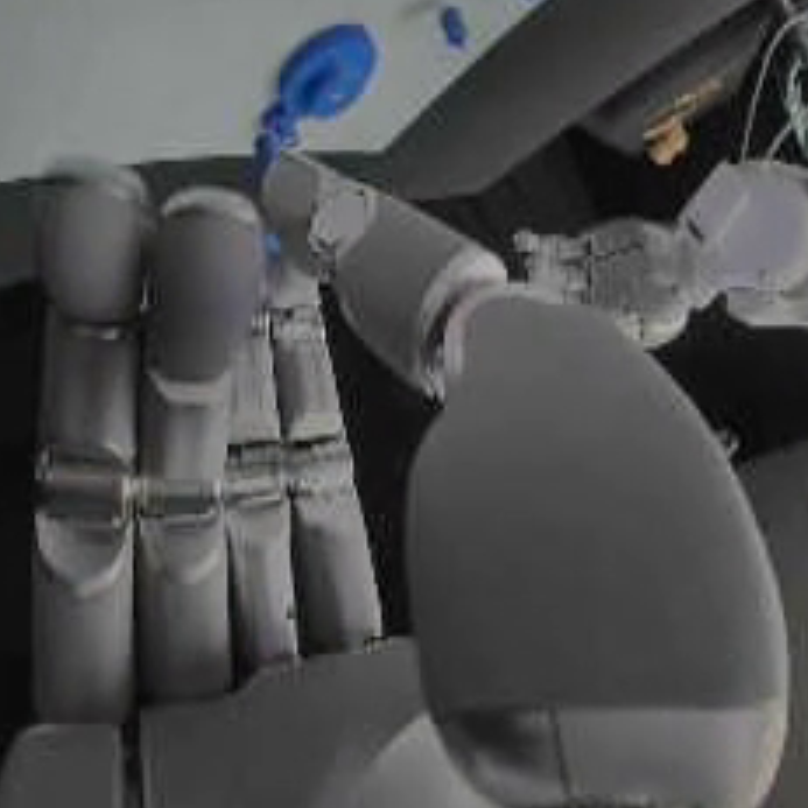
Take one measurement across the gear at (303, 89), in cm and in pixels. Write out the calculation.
Physical span ≈ 8.1 cm
Opposite edges: (258, 119), (376, 43)
Apparent span = √((376 - 258)² + (119 - 43)²) = 140 px
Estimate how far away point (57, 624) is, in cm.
6.7
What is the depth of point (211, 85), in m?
0.22
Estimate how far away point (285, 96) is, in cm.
24.7
